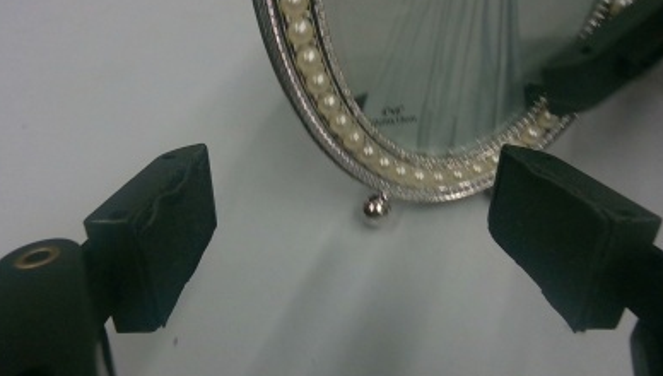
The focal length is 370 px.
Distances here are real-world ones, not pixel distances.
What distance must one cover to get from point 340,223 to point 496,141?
7.1 centimetres

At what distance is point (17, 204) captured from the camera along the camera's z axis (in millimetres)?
156

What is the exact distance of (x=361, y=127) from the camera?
0.127 m

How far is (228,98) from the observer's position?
0.195 m

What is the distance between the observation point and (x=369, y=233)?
151mm

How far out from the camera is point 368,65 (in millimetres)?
122

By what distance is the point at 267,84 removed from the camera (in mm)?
201

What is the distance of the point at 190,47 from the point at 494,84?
17.3 cm

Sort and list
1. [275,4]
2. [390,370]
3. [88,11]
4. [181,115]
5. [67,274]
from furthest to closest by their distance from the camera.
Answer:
[88,11]
[181,115]
[390,370]
[275,4]
[67,274]

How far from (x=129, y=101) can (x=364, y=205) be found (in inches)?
5.41

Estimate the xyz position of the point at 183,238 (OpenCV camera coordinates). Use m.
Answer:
(-0.033, 0.011, 0.082)

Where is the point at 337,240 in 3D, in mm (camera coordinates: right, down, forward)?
(2, 21, 149)

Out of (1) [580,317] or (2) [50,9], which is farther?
(2) [50,9]

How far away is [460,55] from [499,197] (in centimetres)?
6.2

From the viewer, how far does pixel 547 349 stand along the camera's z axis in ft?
0.415

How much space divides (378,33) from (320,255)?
0.273ft

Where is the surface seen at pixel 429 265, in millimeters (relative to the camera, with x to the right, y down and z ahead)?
(38, 30, 144)

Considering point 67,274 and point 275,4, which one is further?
point 275,4

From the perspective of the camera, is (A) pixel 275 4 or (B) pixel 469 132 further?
(B) pixel 469 132

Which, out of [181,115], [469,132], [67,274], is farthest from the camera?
[181,115]

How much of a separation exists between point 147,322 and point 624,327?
0.488 ft

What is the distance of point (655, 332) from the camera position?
0.197 ft

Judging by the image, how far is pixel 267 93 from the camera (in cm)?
19.8
